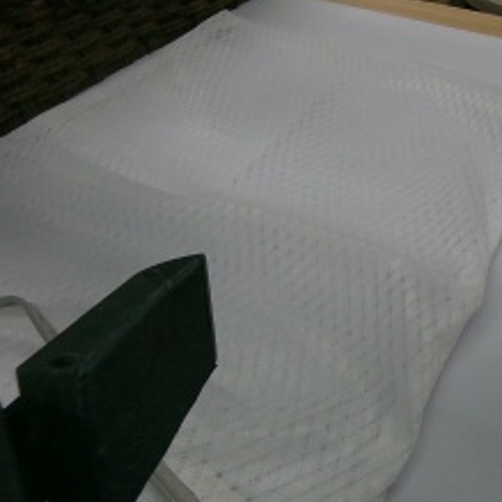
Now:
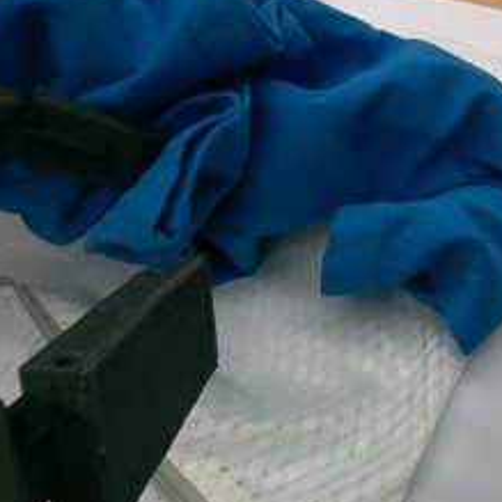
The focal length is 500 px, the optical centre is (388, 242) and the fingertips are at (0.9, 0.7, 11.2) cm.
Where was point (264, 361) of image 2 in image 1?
[259, 370]
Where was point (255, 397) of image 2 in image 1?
[249, 406]
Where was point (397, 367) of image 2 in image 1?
[382, 376]
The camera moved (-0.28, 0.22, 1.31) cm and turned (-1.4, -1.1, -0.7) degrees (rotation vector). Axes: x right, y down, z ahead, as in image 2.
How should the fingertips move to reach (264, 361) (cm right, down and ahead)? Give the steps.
Match in image 1: (259, 370)
Lens distortion: small
Without the rotation = (259, 370) rotated by (1.4, 1.1, 0.7) degrees = (268, 355)
Parallax in y = 355 − 361 = -6 px, too small to triangulate
Estimated depth ≈ 17.9 cm
Right of the camera = (x − centre x) × depth ÷ focal length = (264 − 388) × 17.9 ÷ 500 = -4.4 cm
Down from the camera = (y − centre y) × depth ÷ focal length = (361 − 242) × 17.9 ÷ 500 = 4.3 cm
From the fingertips = (right, down, depth) − fingertips = (-4.4, 4.3, 17.9) − (0.9, 0.7, 11.2) = (-5.3, 3.6, 6.7) cm
If I closed now, would that point be between the fingertips? no
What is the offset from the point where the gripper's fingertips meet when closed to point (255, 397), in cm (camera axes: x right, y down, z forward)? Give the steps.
Match in image 1: (249, 406)
Lens distortion: small
Without the rotation = (249, 406) rotated by (1.4, 1.1, 0.7) degrees = (258, 390)
Parallax in y = 390 − 397 = -7 px, too small to triangulate
Estimated depth ≈ 17.0 cm
Right of the camera = (x − centre x) × depth ÷ focal length = (255 − 388) × 17.0 ÷ 500 = -4.5 cm
Down from the camera = (y − centre y) × depth ÷ focal length = (397 − 242) × 17.0 ÷ 500 = 5.3 cm
From the fingertips = (right, down, depth) − fingertips = (-4.5, 5.3, 17.0) − (0.9, 0.7, 11.2) = (-5.4, 4.6, 5.8) cm
If I closed now, would that point be between the fingertips? no
